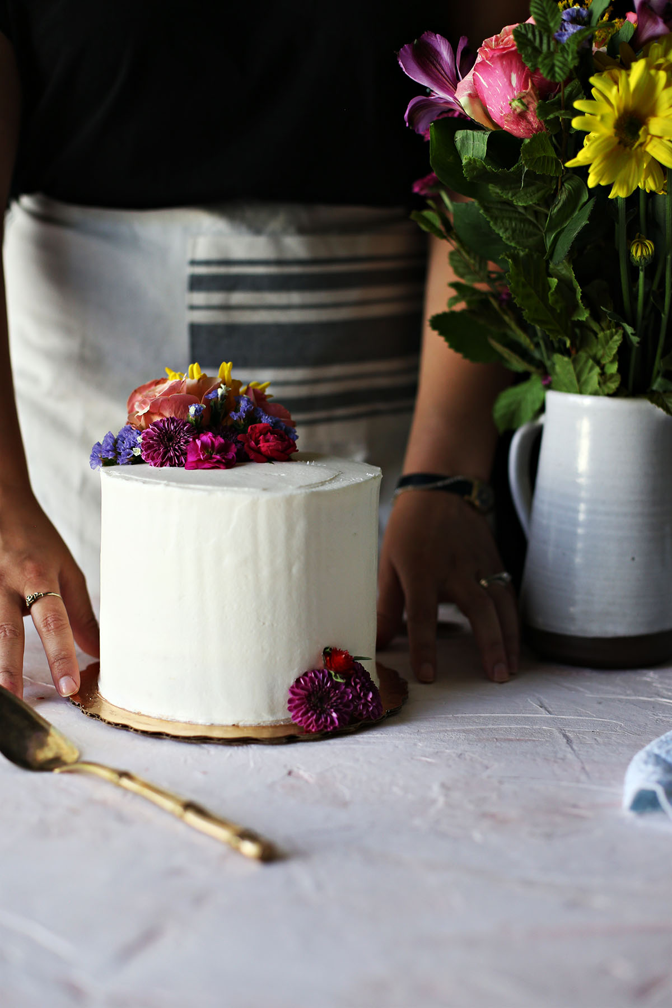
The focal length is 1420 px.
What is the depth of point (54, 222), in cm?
116.7
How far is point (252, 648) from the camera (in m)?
0.778
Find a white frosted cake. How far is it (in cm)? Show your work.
Position in the image: (234, 584)
Endpoints: (101, 662), (377, 497)
Apparent size = √((377 - 101)² + (662 - 497)²) = 322 px
Physical size ≈ 17.8 cm
Distance = focal length × physical size / apparent size = 1420 × 17.8 / 322 = 78.5 cm
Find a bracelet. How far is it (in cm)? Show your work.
Position in the image: (451, 487)
Endpoints: (399, 479), (494, 496)
Apparent size = √((494 - 399)² + (496 - 479)²) = 97 px
Physical size ≈ 6.9 cm
Distance = focal length × physical size / apparent size = 1420 × 6.9 / 97 = 101.0 cm
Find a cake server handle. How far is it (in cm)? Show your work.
Position in the image: (181, 811)
Endpoints: (63, 764), (276, 855)
Apparent size = √((276 - 63)² + (855 - 764)²) = 232 px
Physical size ≈ 11.2 cm
Distance = focal length × physical size / apparent size = 1420 × 11.2 / 232 = 68.6 cm
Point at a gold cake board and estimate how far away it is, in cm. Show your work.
Position in the image: (227, 731)
Endpoints: (85, 713), (399, 710)
Apparent size = √((399 - 85)² + (713 - 710)²) = 314 px
Physical size ≈ 17.6 cm
Distance = focal length × physical size / apparent size = 1420 × 17.6 / 314 = 79.6 cm
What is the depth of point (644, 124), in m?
0.765
